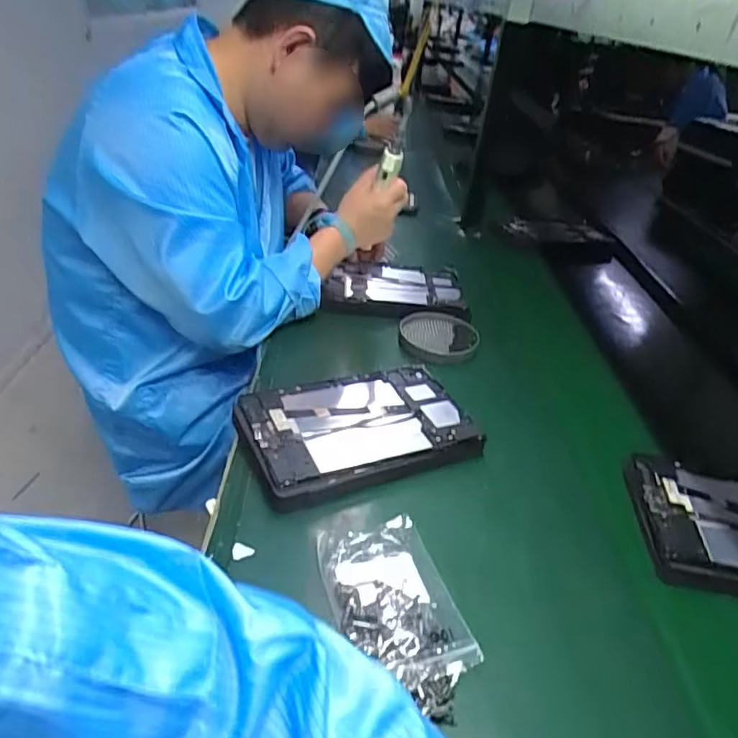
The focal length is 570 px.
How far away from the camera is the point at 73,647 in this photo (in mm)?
213

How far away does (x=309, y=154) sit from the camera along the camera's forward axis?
1720mm

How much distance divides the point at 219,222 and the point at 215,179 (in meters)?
0.054

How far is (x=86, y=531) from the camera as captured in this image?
27.0 centimetres

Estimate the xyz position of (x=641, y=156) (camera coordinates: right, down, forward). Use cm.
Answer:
(99.7, -77.6, 209.8)

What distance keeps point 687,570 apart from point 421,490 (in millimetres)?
255

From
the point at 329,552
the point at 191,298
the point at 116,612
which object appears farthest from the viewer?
the point at 191,298

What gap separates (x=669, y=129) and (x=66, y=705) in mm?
2737

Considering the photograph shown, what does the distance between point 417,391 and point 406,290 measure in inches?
10.99

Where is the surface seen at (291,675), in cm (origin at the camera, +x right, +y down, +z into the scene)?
(-3.6, 14.2, 26.6)

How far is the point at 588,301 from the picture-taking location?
47.59 inches

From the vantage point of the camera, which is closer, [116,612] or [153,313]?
[116,612]

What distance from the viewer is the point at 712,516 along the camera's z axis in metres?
0.589

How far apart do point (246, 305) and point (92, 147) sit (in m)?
0.278

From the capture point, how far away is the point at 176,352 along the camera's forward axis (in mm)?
852

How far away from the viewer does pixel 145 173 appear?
2.288 feet

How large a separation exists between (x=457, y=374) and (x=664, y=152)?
1.834 meters

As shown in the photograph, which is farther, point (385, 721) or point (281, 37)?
point (281, 37)

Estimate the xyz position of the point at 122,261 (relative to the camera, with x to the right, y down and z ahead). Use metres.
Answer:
(-0.324, -0.141, 0.755)

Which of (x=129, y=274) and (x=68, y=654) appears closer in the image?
(x=68, y=654)

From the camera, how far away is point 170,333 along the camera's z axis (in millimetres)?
822

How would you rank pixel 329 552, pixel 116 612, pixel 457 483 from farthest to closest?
pixel 457 483 > pixel 329 552 > pixel 116 612

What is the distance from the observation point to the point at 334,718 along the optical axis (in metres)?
0.272
